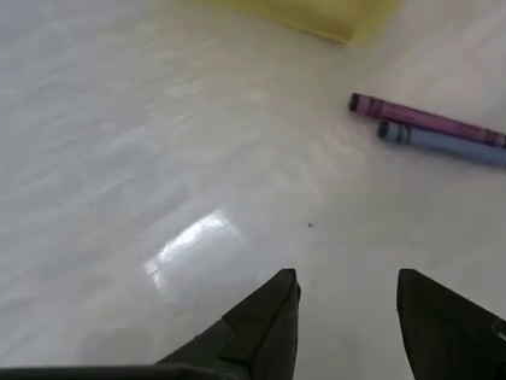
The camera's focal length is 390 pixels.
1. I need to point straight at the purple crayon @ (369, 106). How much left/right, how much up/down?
Right 0.016 meters; up 0.043 meters.
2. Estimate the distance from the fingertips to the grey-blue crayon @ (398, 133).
0.096 meters.
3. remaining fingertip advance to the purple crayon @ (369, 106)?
0.091 meters.
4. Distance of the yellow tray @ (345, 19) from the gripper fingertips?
0.131 meters.
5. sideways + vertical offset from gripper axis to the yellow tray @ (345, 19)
Right 0.005 meters; up 0.081 meters.
